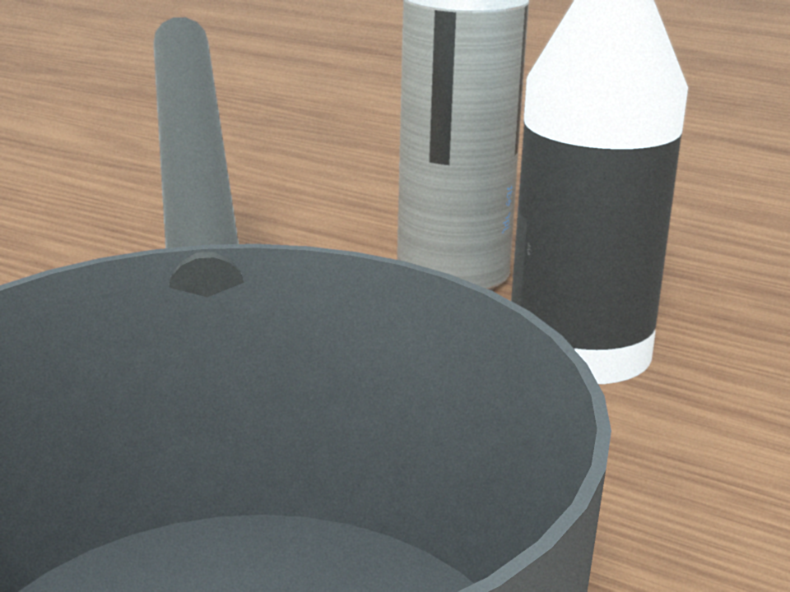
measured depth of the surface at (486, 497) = 13 inches
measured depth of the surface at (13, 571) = 13 inches
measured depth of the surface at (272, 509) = 14 inches
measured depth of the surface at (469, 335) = 12 inches
